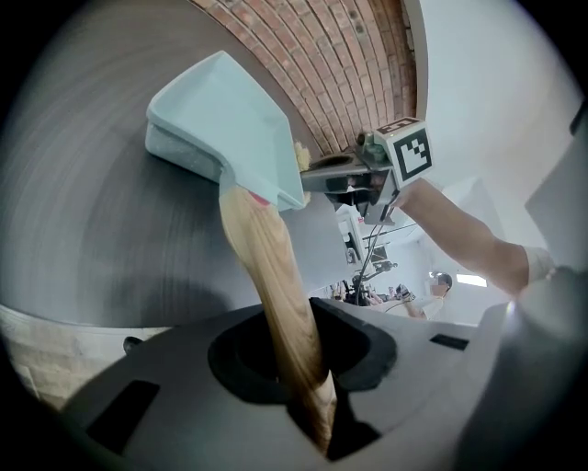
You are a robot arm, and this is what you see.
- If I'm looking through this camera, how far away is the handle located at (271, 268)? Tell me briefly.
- Depth: 8.0 centimeters.
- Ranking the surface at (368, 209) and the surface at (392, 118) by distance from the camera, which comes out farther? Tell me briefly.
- The surface at (392, 118), by depth.
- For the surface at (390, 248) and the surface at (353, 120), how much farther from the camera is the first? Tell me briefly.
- Just about 265.1 centimeters.
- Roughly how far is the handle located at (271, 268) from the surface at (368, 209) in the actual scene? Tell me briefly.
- ~18.2 centimeters
